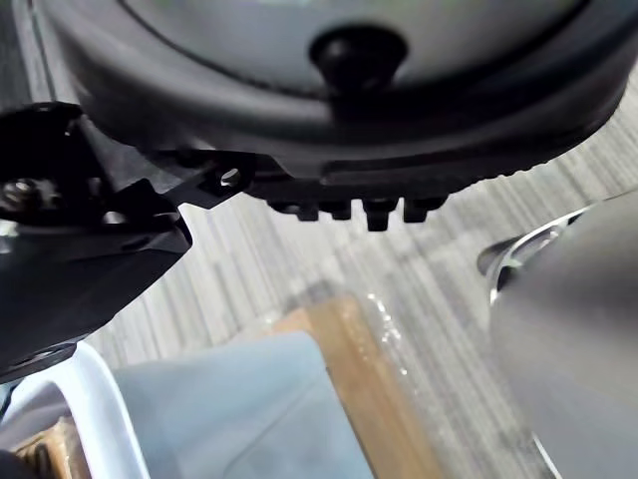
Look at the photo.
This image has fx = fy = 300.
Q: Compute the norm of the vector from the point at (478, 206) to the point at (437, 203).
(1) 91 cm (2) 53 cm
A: 2
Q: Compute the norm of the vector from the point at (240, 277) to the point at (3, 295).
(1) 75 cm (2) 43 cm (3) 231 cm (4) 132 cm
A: 1
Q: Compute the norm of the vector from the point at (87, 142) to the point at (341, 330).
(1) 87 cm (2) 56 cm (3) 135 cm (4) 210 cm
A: 2
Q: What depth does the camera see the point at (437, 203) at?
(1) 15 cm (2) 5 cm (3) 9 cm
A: 3
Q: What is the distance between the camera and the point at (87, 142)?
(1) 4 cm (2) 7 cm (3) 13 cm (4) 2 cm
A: 2
